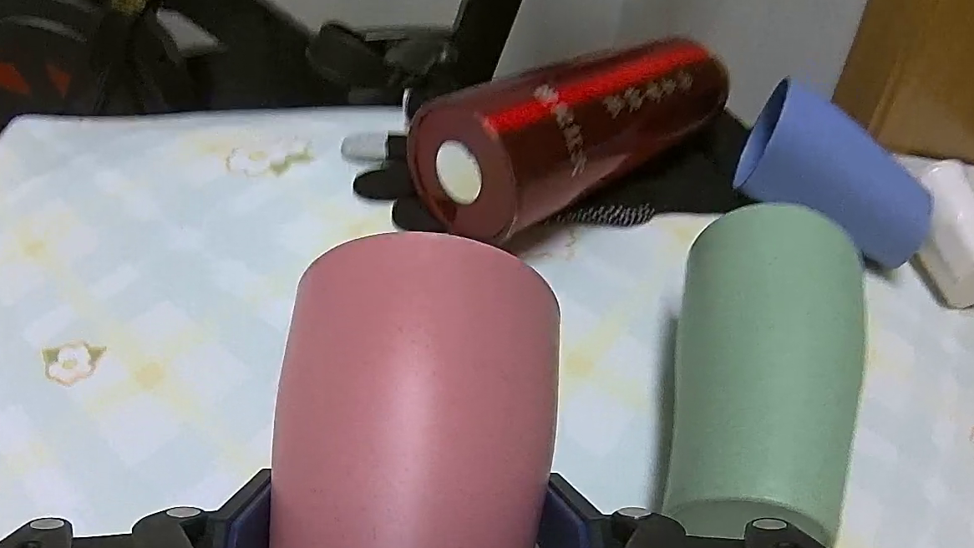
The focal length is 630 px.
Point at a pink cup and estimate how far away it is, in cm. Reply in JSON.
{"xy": [416, 410], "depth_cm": 11.7}
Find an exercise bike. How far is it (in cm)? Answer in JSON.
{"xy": [49, 22], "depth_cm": 54.5}
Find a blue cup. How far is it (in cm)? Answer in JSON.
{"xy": [805, 154], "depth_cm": 25.0}
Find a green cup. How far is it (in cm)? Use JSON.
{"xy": [768, 349], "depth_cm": 15.4}
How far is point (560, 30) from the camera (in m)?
0.918
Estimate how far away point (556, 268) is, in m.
0.253
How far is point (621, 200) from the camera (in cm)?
27.7
